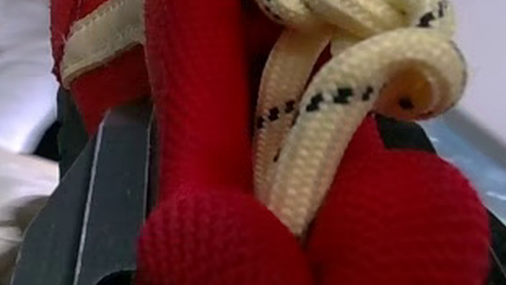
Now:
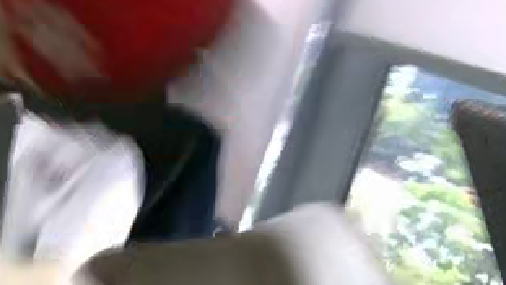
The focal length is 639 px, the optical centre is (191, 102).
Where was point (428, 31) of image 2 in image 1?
hidden
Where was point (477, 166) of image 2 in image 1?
on the gripper
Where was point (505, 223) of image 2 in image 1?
on the gripper
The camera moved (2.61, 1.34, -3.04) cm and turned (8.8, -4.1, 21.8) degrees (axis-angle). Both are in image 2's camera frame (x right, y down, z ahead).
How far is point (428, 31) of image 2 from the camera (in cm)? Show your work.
In image 1: hidden, so can't triangulate
Depth by eye ~ 97.0 cm
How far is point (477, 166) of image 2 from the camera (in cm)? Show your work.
In image 1: it moves with the camera, so can't triangulate
Depth by eye ~ 9.6 cm
